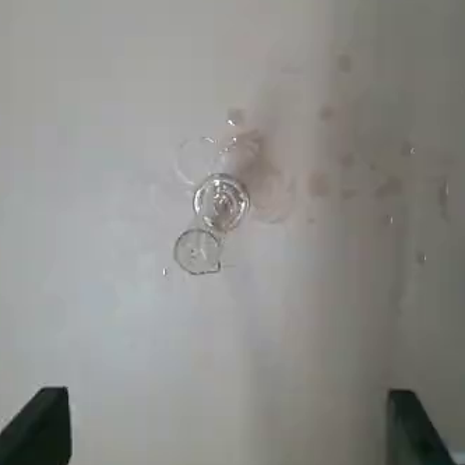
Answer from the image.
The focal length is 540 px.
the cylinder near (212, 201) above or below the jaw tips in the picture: Above.
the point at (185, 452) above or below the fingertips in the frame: Below.
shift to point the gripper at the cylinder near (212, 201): 5.1 centimetres left, 1.8 centimetres up.
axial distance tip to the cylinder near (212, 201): 43.3 centimetres.
